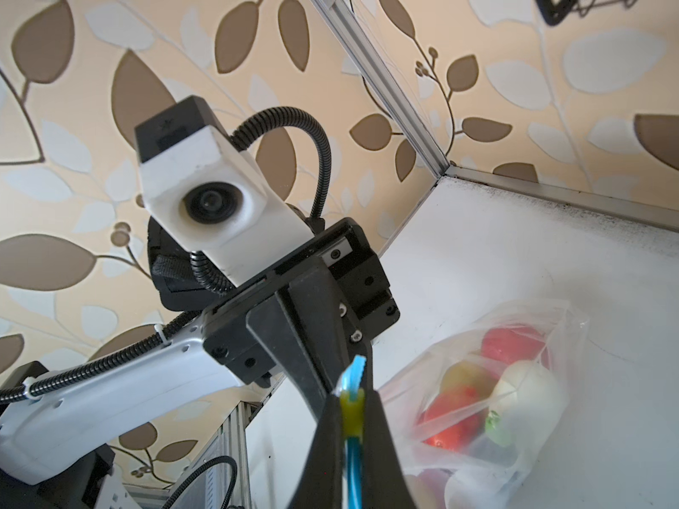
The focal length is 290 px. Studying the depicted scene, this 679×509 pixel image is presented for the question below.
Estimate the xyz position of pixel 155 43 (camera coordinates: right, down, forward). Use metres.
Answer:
(-0.276, -0.299, 0.433)

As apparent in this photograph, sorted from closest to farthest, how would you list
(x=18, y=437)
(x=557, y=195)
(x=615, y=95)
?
(x=18, y=437), (x=615, y=95), (x=557, y=195)

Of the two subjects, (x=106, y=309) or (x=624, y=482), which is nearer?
(x=624, y=482)

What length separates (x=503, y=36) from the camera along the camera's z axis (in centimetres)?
31.0

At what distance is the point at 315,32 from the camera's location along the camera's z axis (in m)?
0.500

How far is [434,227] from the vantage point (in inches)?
22.25

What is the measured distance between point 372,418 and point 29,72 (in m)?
0.603

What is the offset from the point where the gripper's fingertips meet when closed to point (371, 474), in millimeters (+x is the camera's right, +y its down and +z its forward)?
(4, -3, -32)

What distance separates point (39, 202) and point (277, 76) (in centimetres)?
41.8

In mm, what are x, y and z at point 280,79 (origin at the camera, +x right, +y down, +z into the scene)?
(-104, -296, 509)

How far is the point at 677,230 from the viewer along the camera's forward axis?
308 millimetres

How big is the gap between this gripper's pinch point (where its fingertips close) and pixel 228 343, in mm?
81

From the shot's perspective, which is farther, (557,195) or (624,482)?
(557,195)

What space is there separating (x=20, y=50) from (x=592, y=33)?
2.202 ft

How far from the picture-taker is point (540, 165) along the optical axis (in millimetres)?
435

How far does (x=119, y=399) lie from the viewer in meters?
0.226

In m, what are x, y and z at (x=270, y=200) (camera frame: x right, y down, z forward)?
(-0.031, -0.023, 0.130)

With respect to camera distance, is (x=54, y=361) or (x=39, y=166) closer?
(x=39, y=166)

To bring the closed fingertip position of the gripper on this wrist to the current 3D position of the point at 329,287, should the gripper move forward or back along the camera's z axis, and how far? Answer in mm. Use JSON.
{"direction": "forward", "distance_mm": 44}

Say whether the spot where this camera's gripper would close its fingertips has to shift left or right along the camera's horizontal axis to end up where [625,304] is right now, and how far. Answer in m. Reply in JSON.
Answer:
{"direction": "right", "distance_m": 0.310}

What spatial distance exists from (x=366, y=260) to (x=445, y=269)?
366 millimetres

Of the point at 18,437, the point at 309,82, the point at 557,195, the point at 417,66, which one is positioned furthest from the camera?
the point at 309,82

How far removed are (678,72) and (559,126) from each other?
0.128 metres

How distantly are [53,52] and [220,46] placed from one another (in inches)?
8.52

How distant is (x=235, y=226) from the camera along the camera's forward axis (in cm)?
11.7

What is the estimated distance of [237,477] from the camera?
593 millimetres

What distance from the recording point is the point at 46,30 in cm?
39.2
